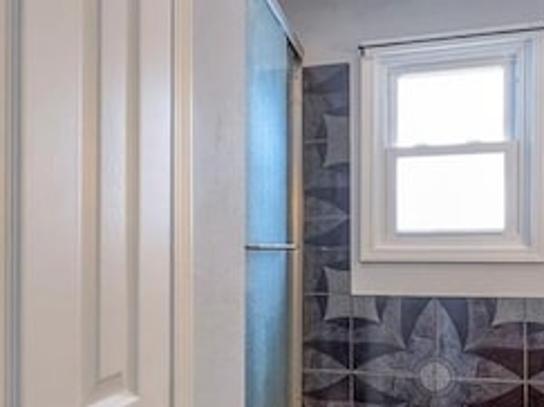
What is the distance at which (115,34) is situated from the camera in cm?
71

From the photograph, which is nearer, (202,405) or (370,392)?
(202,405)

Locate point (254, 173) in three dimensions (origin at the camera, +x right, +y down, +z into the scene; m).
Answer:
(-0.07, -0.09, 2.12)

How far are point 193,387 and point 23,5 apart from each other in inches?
23.1

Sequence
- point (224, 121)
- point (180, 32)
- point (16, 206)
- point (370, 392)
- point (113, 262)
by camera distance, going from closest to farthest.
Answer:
point (16, 206), point (113, 262), point (180, 32), point (224, 121), point (370, 392)

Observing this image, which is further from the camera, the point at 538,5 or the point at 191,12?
the point at 538,5

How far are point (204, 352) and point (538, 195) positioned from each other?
2000mm

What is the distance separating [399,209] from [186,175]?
1.99 m

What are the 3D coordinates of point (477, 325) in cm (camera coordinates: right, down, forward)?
(83, 51, 258)

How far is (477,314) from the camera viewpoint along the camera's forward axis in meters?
2.59

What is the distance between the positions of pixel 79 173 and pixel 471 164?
7.73ft

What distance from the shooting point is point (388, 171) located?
109 inches

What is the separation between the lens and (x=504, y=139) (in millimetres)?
2701

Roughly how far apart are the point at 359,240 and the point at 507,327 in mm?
683

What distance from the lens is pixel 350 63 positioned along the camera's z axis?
2.84 metres

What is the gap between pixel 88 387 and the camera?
0.62 meters

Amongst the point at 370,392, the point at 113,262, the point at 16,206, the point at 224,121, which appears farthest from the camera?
the point at 370,392

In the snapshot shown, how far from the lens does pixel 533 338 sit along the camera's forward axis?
2529 millimetres

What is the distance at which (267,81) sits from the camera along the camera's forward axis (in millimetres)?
2322

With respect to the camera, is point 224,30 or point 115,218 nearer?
point 115,218

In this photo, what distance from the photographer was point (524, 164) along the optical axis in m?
2.65

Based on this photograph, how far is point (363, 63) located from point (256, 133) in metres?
0.88

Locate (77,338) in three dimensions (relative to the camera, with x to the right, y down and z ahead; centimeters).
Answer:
(-19, 13, 59)
